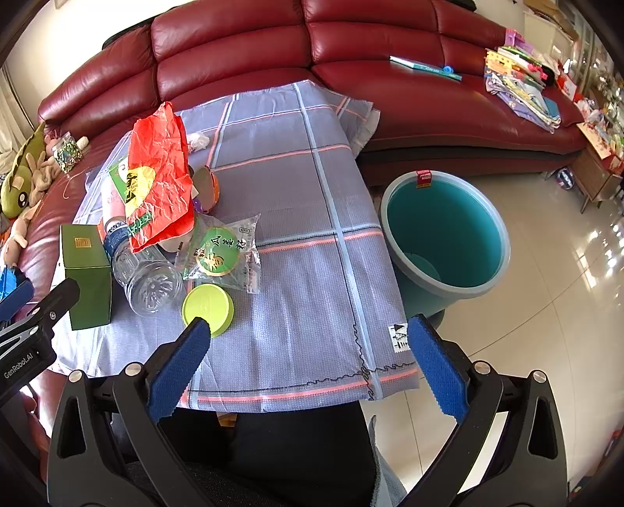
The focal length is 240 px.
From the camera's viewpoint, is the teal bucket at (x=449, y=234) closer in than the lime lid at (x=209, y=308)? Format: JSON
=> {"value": false}
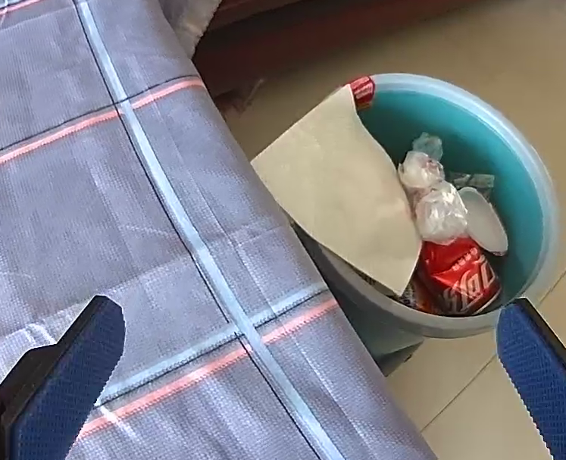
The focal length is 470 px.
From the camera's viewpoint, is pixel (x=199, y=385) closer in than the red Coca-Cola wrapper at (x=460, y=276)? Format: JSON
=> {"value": true}
